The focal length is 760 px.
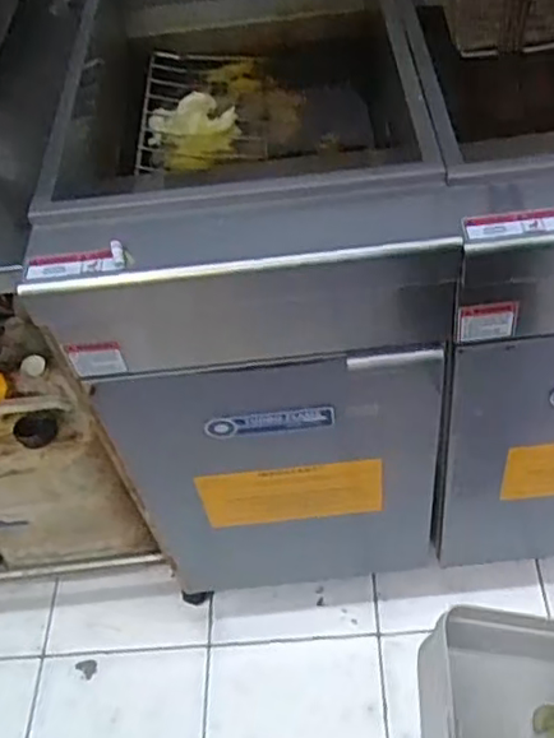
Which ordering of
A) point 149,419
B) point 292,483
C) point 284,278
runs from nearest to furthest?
point 284,278 → point 149,419 → point 292,483

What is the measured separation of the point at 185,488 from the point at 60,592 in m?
0.611

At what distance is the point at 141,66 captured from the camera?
1.102 m

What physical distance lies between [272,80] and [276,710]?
0.997 meters

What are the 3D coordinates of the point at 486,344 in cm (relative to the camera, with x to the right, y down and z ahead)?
(22.2, -2.5, 78.2)

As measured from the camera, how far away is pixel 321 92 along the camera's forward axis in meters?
1.180

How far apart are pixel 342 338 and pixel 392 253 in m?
0.133

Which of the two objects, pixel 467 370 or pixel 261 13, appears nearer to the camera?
pixel 467 370

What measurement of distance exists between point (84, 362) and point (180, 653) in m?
0.739

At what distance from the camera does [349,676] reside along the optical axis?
1.261 metres

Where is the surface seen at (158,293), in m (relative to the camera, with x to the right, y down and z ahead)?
(-0.106, -0.068, 0.700)

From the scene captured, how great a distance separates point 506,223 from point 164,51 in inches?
27.11

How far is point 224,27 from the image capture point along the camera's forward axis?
1.123 meters

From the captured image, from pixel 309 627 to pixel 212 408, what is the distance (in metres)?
0.644

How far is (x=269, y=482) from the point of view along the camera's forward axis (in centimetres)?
97.9

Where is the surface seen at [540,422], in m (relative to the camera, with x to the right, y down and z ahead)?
(0.320, 0.065, 0.895)

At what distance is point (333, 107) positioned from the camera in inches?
46.85

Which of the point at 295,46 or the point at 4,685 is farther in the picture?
the point at 4,685

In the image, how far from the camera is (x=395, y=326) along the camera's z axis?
0.753 m

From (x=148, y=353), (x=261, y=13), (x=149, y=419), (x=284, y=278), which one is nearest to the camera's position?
(x=284, y=278)

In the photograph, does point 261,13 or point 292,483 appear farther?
point 261,13

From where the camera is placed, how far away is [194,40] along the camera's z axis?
44.65 inches

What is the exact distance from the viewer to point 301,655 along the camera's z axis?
1.295m
